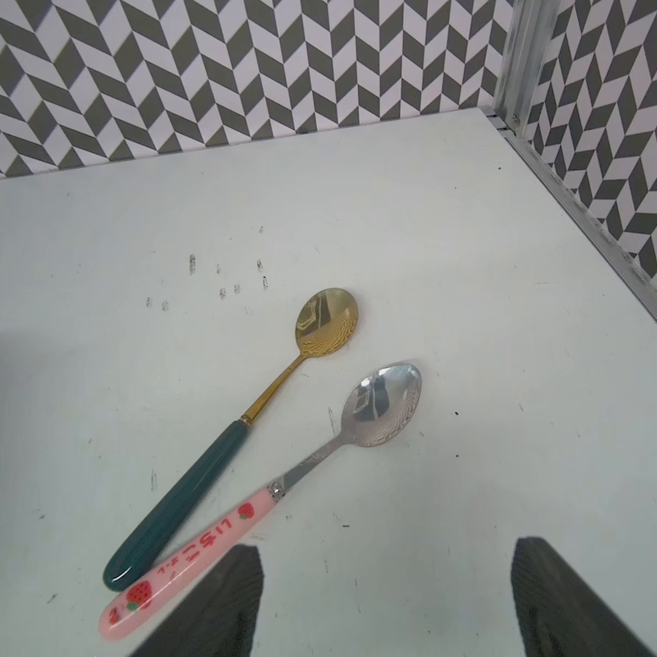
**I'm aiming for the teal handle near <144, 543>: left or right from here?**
left

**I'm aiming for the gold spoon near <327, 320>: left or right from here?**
left

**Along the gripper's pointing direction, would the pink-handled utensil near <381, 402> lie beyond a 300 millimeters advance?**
no

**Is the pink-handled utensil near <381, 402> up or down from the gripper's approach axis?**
down

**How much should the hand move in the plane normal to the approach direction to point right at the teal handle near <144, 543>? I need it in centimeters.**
left by 10.8 centimeters / down by 7.5 centimeters

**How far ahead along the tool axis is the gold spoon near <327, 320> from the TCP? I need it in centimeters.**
around 16.4 centimeters

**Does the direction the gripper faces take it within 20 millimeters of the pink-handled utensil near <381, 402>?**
no

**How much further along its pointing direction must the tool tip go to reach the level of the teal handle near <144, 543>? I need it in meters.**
around 0.055 meters

